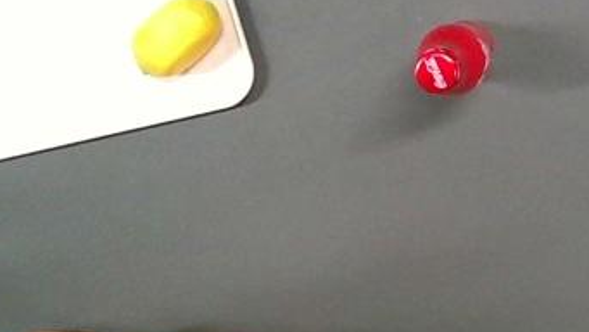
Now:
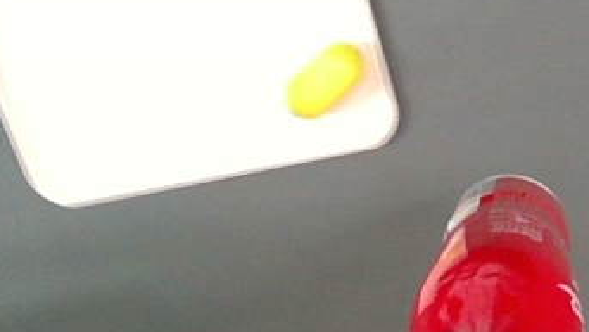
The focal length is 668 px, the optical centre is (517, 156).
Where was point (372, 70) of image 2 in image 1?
[227, 25]
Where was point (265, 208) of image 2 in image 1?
[122, 176]
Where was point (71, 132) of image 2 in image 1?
out of view
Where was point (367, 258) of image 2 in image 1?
[232, 226]
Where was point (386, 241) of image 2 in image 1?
[251, 206]
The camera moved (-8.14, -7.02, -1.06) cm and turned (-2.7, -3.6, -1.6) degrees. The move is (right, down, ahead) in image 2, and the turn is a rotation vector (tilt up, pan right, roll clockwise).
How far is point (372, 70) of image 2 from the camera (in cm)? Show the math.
Same point in image 1: (227, 25)
Lens distortion: small
Without the rotation = (227, 25) rotated by (2.7, 3.6, 1.6) degrees = (277, -12)
Disparity in x = 277 - 372 = -95 px
Pixels from centre = 277 - 517 = -240 px
Depth = (focal length * move right - pixels from centre * move ahead) / disparity = (668 * (-8.14) - (-240) * (-1.06)) / (-95) = (-5437.52 - 254.4) / (-95) = -5691.92 / (-95) = 59.9 cm
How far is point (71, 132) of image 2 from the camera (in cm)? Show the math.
Same point in image 1: out of view, so can't triangulate
Depth by eye ≈ 62.2 cm
